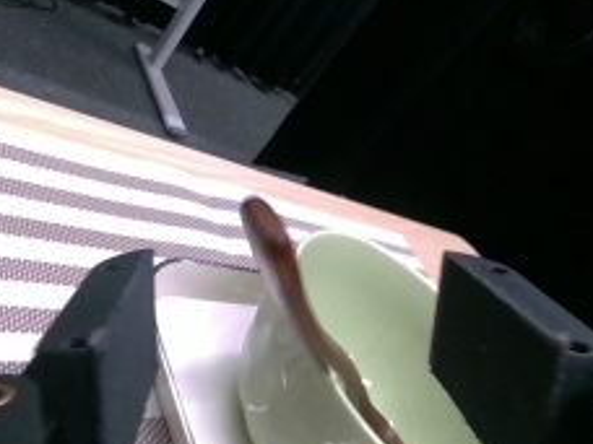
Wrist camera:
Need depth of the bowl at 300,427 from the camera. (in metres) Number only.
0.176
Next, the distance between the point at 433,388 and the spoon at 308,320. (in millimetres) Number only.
140
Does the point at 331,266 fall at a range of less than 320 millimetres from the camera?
Yes.
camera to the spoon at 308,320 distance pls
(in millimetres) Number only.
141
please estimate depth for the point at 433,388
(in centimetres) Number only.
25.8
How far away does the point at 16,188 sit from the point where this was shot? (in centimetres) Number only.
23.2
